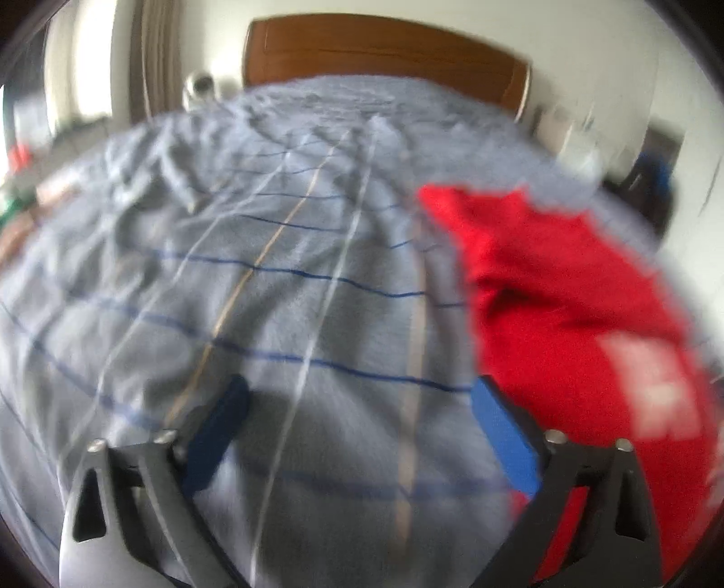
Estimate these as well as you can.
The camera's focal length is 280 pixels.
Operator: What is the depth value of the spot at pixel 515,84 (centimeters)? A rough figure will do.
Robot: Depth: 115 cm.
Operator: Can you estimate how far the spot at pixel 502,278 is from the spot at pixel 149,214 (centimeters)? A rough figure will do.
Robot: About 27 cm.
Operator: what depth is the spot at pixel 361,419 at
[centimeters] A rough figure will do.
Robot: It's about 10 cm away.
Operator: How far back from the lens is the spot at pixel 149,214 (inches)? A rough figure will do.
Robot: It's roughly 7 in from the lens.
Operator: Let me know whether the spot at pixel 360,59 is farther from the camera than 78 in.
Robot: No
